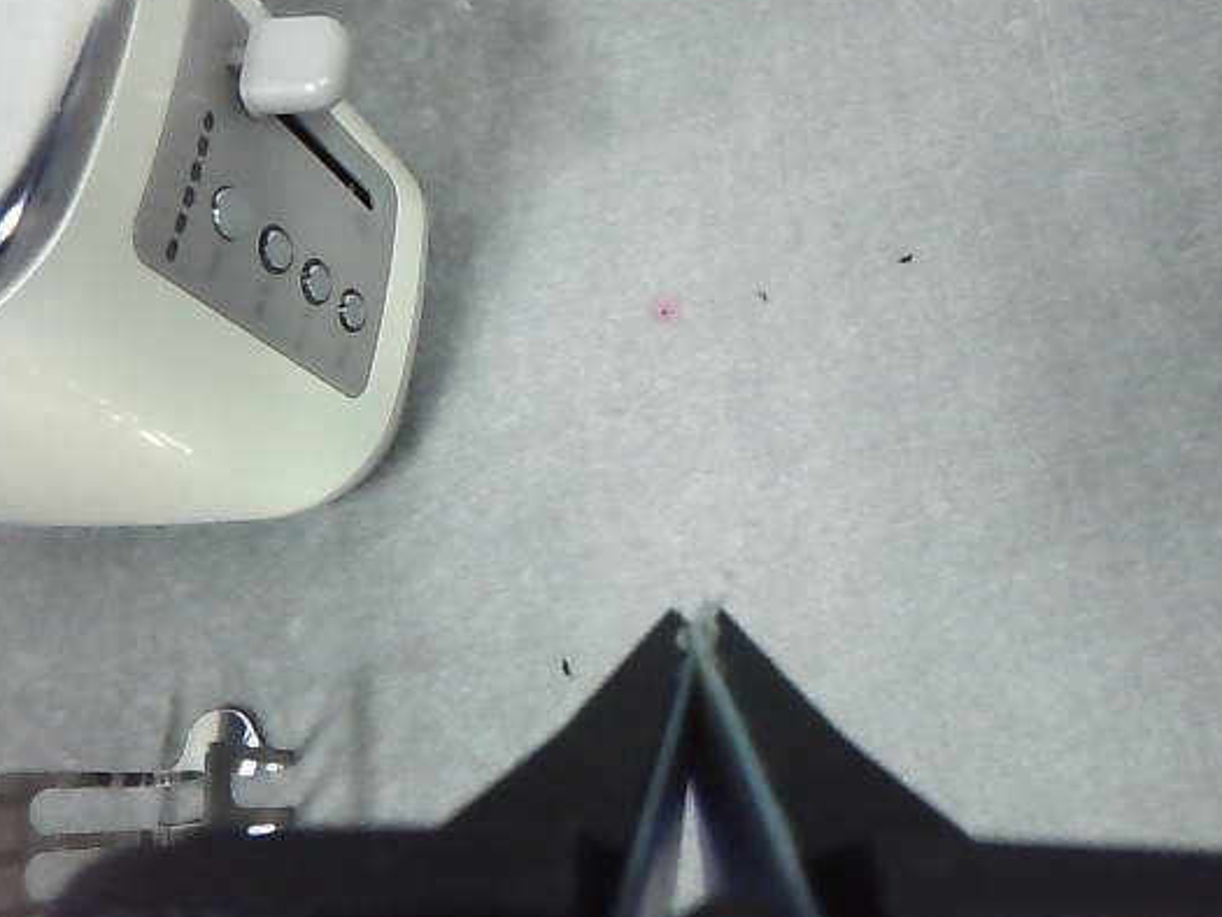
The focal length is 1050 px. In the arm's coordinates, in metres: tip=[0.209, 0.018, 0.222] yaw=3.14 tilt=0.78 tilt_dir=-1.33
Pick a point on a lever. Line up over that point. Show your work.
Lever: pixel (292, 66)
Where the gripper would land: (859, 755)
Offset right in the picture ≈ -0.129 m
Offset up in the picture ≈ 0.164 m
Picture right, in the arm's axes = (cos(yaw), sin(yaw)) = (cos(3.14), sin(3.14)) = (-1.000, 0.002)
Picture up, in the arm's axes = (-sin(yaw), cos(yaw)) = (-0.002, -1.000)
Move = offset right · picture right + offset up · picture up = -0.129 · (-1.000, 0.002) + 0.164 · (-0.002, -1.000) = (0.129, -0.164) m
Target = tip + move = (0.209, 0.018) + (0.129, -0.164) = (0.338, -0.146) m
Distance to move = √(0.129² + (-0.164)²) = 0.209 m
Lined up before the move (within 0.02 m)? 0.209 ≥ 0.02, so no
